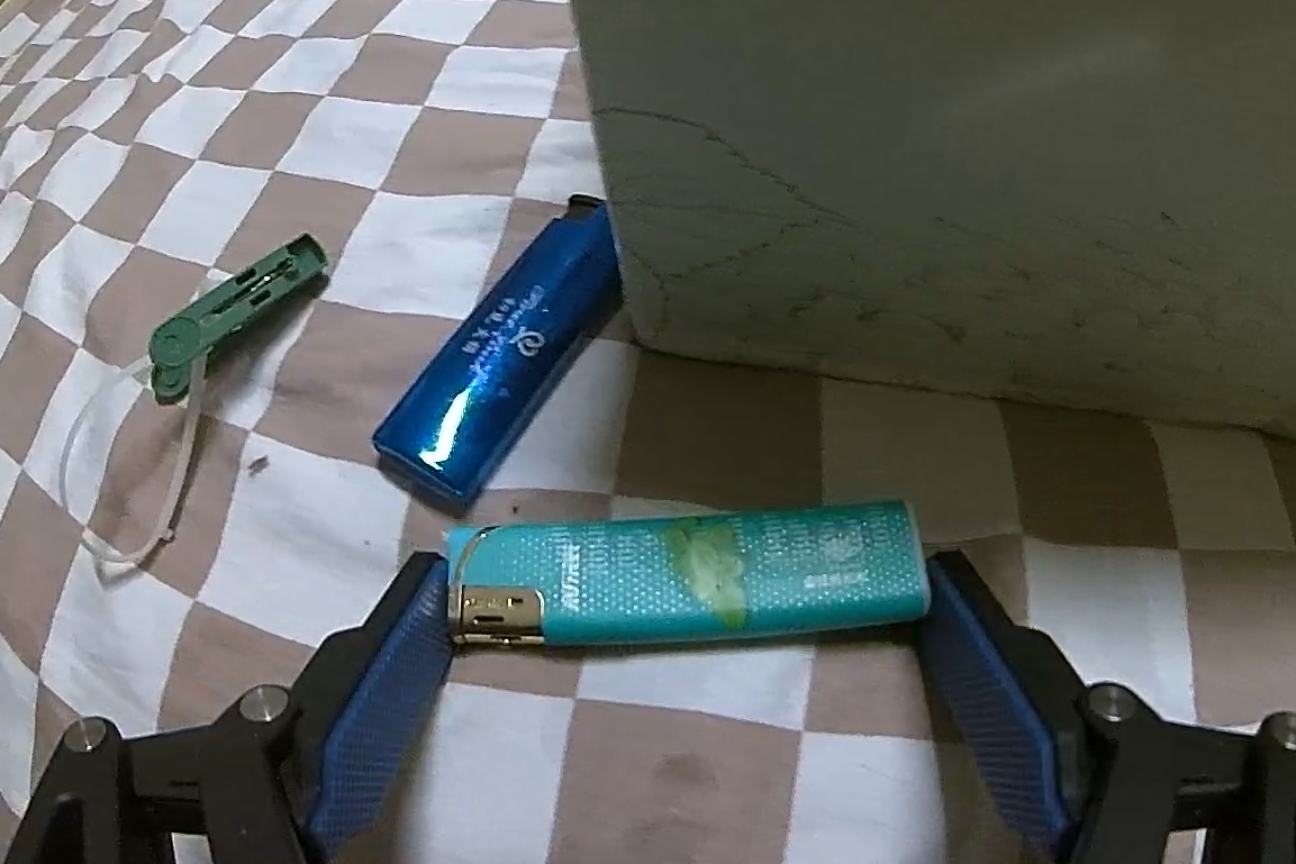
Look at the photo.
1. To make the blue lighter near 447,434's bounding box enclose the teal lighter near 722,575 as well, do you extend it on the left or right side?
right
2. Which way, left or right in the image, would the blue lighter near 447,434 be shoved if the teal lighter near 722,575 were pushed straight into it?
left
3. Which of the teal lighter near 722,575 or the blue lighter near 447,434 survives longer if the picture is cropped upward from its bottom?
the blue lighter
